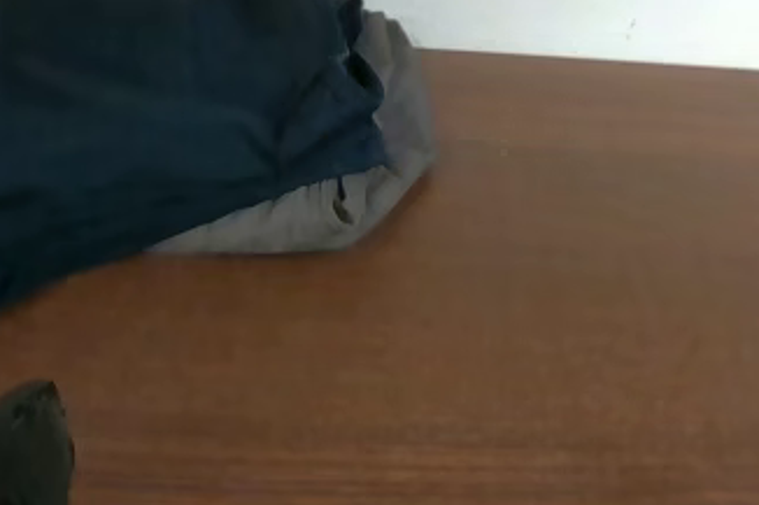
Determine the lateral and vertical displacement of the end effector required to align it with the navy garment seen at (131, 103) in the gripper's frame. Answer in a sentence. Move the gripper 6.5 in to the left and 3.2 in down.
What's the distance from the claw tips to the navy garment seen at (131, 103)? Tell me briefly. 13.8 in.
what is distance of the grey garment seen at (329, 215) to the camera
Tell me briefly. Approximately 14.5 in.
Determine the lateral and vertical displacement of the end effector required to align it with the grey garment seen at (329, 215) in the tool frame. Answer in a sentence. The alignment correction needed for the grey garment seen at (329, 215) in the tool frame is 2.1 in to the left and 4.7 in down.
